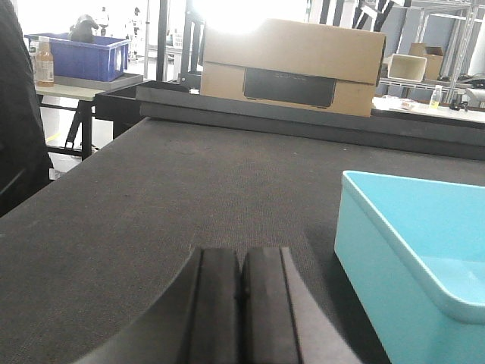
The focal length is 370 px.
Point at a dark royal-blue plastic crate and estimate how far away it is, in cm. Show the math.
Pixel: (79, 58)
Endpoints: (73, 77), (77, 42)
Apparent size = √((77 - 73)² + (77 - 42)²) = 35 px
Physical size ≈ 13.5 cm
Distance = focal length · physical size / apparent size = 370 · 13.5 / 35 = 142.7 cm
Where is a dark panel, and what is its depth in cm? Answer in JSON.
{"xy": [289, 87], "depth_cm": 96.8}
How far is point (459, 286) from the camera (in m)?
0.415
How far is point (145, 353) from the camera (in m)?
0.067
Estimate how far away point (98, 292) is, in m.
0.339
